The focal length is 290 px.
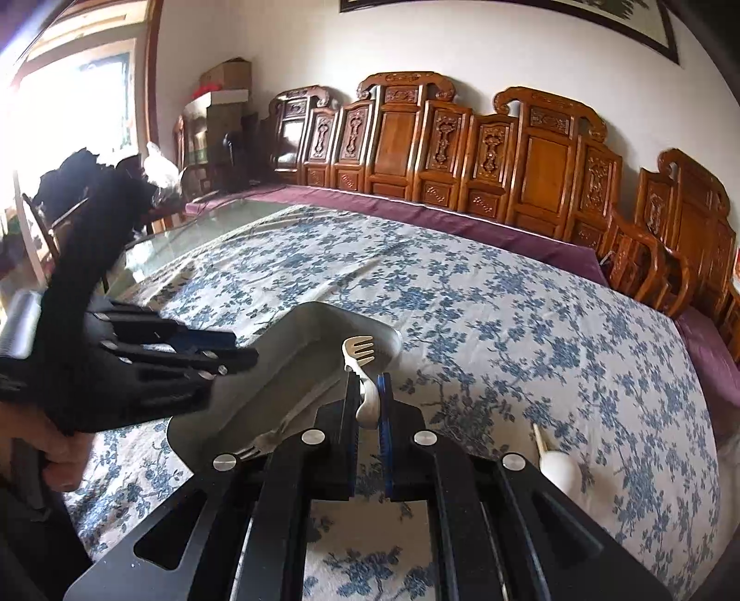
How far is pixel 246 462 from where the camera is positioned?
0.227 feet

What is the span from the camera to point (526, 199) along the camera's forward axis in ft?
3.273

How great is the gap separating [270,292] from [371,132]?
47.93 inches

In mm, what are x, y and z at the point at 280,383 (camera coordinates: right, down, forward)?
(-91, 74, 279)

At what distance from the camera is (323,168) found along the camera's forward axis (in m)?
1.443

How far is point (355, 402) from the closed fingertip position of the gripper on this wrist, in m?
0.029

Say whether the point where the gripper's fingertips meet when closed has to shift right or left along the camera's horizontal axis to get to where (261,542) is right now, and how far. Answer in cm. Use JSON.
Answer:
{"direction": "left", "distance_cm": 2.3}

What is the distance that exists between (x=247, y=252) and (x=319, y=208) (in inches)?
11.54

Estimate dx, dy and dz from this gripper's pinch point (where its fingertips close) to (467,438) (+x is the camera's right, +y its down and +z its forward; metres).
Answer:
(0.090, 0.079, 0.103)

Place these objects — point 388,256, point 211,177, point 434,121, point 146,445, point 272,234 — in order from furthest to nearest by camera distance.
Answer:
1. point 211,177
2. point 434,121
3. point 272,234
4. point 388,256
5. point 146,445

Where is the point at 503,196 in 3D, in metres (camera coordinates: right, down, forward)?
(0.575, -0.492, 1.041)

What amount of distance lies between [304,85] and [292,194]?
794 mm

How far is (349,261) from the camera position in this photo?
49.4 cm

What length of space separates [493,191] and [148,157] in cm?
209.2

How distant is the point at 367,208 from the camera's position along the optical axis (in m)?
1.117

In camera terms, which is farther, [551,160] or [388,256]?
[551,160]

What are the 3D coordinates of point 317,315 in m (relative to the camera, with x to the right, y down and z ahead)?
(-0.054, 0.004, 0.304)

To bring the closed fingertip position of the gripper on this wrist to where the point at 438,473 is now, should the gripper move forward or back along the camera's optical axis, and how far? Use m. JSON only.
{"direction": "back", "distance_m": 0.065}

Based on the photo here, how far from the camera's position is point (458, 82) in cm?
95.4

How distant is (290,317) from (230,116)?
6.421 feet

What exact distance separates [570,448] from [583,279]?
0.430m

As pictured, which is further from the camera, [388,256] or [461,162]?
[461,162]

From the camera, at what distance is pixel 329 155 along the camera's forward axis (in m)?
1.398

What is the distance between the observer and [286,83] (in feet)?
4.455

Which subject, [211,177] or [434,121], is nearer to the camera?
[434,121]

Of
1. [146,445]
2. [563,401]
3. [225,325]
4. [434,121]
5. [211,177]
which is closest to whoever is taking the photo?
[146,445]

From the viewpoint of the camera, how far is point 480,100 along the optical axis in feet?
3.121
